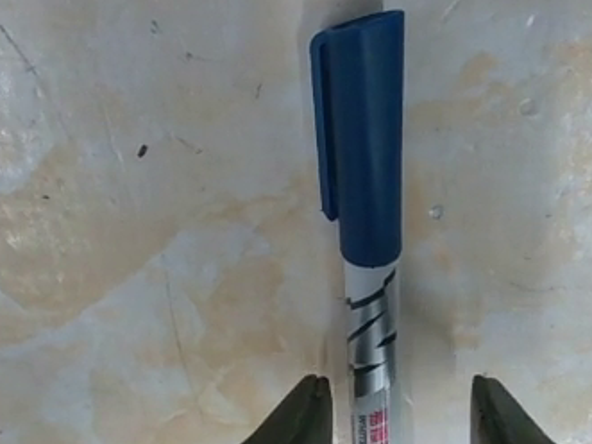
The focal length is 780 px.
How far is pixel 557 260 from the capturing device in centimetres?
14.4

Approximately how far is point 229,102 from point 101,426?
7.3 centimetres

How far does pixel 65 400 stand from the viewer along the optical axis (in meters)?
0.157

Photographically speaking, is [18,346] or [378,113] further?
[18,346]

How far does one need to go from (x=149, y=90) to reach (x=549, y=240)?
0.249ft

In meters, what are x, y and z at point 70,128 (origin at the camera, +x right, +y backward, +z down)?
(-0.036, -0.134, -0.015)

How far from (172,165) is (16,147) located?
0.082 ft

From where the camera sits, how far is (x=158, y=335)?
0.151 meters

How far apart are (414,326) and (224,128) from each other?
5.3 cm

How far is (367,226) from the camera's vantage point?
0.133 metres

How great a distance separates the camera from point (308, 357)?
0.503 ft

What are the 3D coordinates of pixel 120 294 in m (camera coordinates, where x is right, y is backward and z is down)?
(-0.032, -0.147, 0.014)

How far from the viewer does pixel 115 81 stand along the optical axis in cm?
13.1

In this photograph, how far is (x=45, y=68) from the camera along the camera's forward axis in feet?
0.427

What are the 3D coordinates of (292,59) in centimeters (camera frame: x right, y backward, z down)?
(0.0, -12.9, -2.6)

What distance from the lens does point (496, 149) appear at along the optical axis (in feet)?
0.442

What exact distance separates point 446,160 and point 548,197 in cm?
2.1

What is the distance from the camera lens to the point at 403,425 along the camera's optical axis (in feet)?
0.524

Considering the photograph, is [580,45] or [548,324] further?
[548,324]

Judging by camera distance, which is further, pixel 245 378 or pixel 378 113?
pixel 245 378

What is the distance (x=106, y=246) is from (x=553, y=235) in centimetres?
8.2
